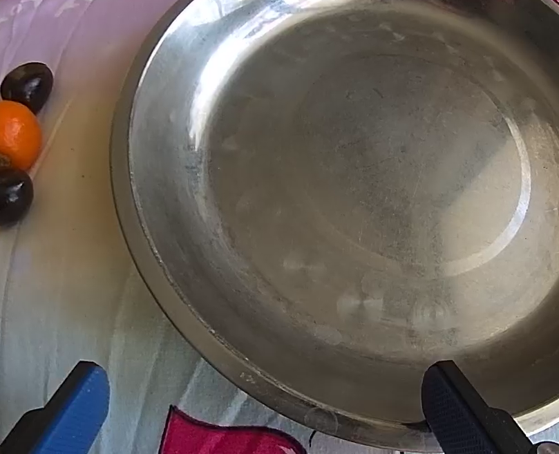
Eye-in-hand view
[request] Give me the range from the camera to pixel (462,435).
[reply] The camera is 8.3cm from pixel (462,435).
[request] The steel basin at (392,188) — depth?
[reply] Roughly 17.1cm from the viewpoint.
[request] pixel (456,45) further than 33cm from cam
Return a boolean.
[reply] False
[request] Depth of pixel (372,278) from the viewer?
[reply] 15.7cm, roughly.
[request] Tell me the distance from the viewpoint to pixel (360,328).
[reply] Around 14.9cm.
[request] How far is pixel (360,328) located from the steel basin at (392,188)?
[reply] That's roughly 6.0cm.
